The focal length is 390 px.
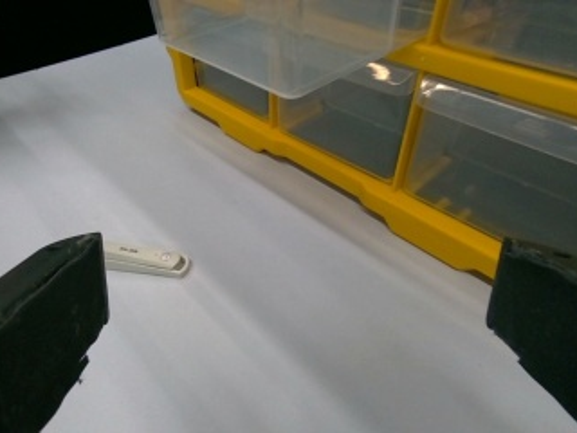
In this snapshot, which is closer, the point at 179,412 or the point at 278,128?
the point at 179,412

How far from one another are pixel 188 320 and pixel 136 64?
1.380 feet

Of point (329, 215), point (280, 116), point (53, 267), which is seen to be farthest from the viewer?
point (280, 116)

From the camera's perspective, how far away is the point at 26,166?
331 millimetres

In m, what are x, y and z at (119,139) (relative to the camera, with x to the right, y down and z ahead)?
(-0.163, -0.074, 0.365)

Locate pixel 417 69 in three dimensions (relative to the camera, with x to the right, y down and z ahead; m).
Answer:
(0.069, -0.080, 0.218)

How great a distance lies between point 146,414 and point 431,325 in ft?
0.508

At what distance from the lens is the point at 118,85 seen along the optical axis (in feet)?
1.505

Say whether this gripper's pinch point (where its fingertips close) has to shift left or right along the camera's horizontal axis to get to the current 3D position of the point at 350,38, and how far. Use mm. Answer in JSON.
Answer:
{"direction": "right", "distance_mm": 27}

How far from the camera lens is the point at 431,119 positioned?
0.231 m

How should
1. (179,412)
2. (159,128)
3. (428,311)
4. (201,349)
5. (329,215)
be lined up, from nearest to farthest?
(179,412) → (201,349) → (428,311) → (329,215) → (159,128)

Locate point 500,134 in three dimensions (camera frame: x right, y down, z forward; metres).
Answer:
(0.104, -0.041, 0.202)

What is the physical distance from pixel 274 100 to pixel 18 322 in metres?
0.284

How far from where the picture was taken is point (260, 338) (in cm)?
21.2

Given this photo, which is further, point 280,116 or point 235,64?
point 280,116

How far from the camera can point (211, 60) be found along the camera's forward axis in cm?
19.4

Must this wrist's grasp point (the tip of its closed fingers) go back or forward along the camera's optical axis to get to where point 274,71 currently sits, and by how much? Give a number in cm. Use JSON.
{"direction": "forward", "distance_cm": 5.2}

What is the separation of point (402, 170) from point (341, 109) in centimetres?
6.1

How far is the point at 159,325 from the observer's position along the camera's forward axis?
0.708 ft

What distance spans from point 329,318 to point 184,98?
28.1 cm

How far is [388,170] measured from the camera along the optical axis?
0.269m

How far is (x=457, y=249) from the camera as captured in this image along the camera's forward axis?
24.3 cm

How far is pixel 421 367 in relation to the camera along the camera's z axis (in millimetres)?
202

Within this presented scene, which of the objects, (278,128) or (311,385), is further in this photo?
(278,128)

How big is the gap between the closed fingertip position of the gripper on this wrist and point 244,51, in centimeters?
10.4

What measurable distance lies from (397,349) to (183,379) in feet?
0.368

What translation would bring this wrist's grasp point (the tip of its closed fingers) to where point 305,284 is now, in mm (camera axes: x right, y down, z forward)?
(10, 33, 127)
